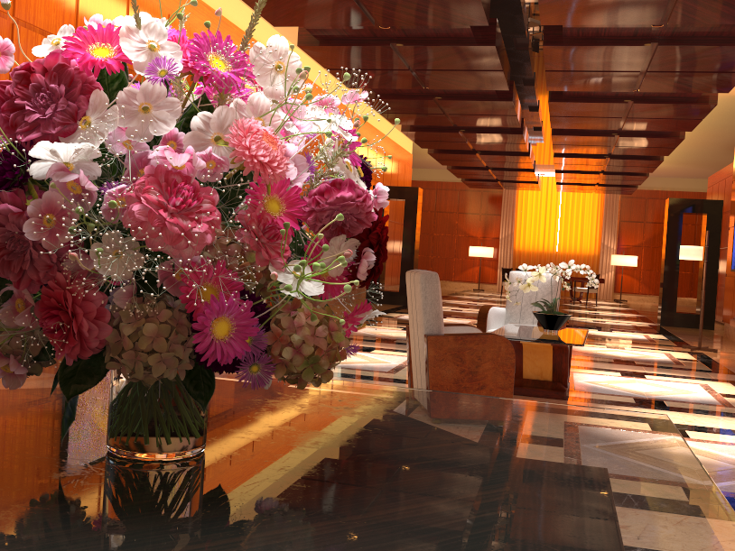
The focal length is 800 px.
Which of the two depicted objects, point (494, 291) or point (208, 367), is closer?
point (208, 367)

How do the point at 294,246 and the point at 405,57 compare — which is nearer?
the point at 294,246

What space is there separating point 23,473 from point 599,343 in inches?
428

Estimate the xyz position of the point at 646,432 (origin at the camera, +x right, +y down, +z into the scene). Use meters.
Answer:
(0.53, 0.30, 1.53)

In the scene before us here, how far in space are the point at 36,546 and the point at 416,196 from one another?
1607cm

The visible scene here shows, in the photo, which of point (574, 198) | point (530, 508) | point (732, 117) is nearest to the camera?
point (530, 508)

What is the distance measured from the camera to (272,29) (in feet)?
37.2

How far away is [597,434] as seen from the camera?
1.48 metres

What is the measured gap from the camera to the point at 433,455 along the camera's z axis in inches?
49.0

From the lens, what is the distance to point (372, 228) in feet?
3.55

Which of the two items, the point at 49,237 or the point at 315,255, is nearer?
the point at 49,237

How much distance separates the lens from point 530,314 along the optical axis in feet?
26.9

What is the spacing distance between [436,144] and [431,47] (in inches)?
289

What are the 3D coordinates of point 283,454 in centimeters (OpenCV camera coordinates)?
(-13, 27, 120)

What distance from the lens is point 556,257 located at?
89.7 feet

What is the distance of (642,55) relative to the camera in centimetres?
827

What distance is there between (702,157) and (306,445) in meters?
22.3

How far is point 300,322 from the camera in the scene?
1011 millimetres

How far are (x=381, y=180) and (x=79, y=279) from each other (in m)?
17.6

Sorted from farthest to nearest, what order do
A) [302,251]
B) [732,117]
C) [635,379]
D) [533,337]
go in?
[732,117], [635,379], [533,337], [302,251]

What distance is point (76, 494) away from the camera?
950mm

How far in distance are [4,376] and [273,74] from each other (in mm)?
522

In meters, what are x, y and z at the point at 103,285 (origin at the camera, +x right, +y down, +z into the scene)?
(-0.35, 0.01, 1.05)
